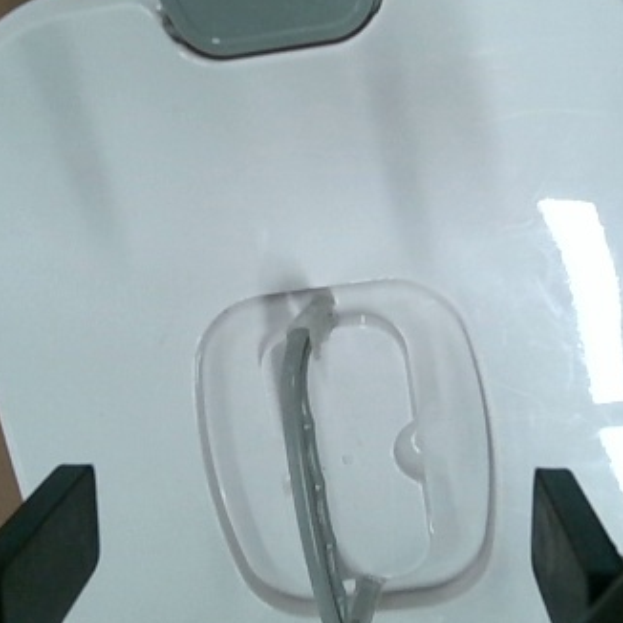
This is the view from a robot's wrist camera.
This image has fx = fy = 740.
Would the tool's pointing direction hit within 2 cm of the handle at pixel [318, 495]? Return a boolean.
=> false
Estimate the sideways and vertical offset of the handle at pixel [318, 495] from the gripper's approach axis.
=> left: 0.004 m, down: 0.034 m
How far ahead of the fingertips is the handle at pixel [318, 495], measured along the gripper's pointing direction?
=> about 0.080 m
